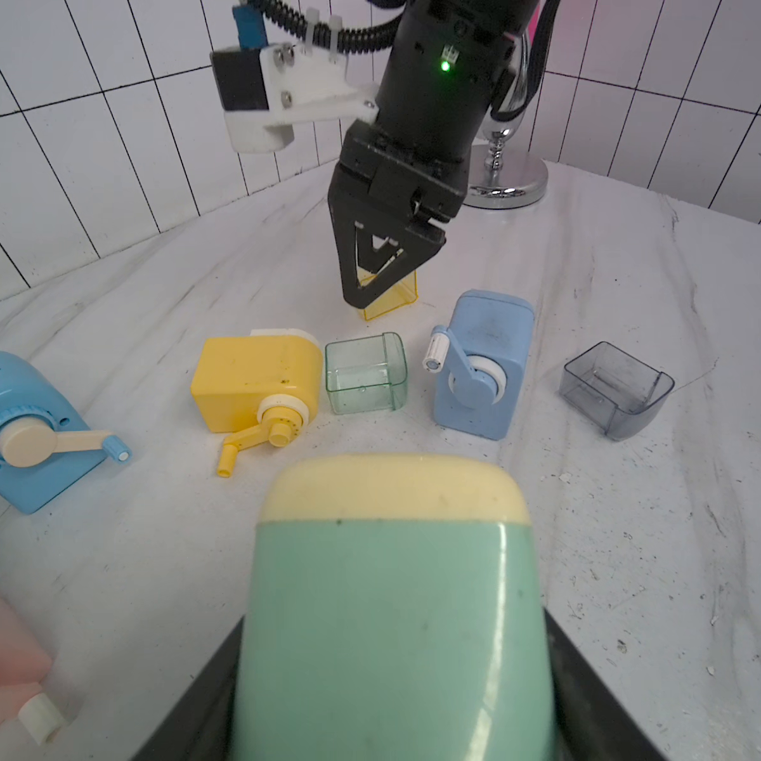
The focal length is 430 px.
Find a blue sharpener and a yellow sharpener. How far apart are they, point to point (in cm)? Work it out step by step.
Blue sharpener: at (477, 352), depth ≈ 25.6 cm
Yellow sharpener: at (257, 376), depth ≈ 28.7 cm
Offset in the image plane ≈ 14.0 cm
Depth offset = 28.7 - 25.6 = 3.1 cm
Straight-line distance = sqrt(offset in the image plane^2 + depth offset^2) = sqrt(14.0^2 + 3.1^2) = 14.3 cm
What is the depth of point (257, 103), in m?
0.23
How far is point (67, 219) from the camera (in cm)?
47.2
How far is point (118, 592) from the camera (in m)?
0.24
